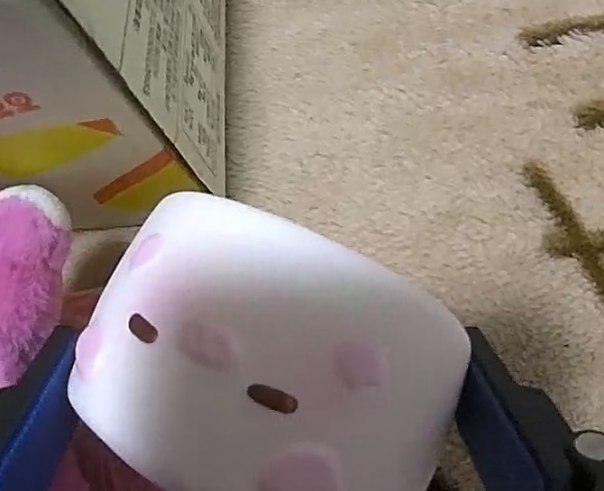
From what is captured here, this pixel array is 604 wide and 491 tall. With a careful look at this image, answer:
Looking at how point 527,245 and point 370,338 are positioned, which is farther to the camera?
point 527,245

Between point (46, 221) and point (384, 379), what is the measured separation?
80 millimetres

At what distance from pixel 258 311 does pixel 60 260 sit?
0.057m

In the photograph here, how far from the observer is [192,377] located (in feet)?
0.289

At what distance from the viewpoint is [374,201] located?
161mm

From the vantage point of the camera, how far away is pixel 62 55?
0.084 m

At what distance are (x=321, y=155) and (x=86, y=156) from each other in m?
0.073

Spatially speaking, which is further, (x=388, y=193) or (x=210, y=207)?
(x=388, y=193)

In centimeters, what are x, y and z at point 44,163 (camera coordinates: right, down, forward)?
(-6.2, -1.9, 12.4)

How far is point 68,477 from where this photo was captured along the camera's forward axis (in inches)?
4.15

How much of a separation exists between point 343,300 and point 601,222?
0.329 ft

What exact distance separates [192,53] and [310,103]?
4.5 cm

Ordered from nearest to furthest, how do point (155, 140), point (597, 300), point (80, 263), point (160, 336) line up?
point (160, 336), point (155, 140), point (597, 300), point (80, 263)

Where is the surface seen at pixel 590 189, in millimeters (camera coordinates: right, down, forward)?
(87, -15, 151)

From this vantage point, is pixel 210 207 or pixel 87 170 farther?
pixel 87 170

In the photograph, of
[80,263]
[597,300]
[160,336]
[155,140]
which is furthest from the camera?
[80,263]

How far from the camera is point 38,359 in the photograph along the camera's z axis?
96 millimetres

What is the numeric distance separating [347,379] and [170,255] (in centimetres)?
3.6

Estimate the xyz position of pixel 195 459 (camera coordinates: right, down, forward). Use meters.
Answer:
(-0.017, 0.036, 0.086)

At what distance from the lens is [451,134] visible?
0.535 feet

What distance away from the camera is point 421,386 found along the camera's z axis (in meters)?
0.096

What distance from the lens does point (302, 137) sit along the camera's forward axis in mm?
171

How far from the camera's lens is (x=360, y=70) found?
6.86 inches
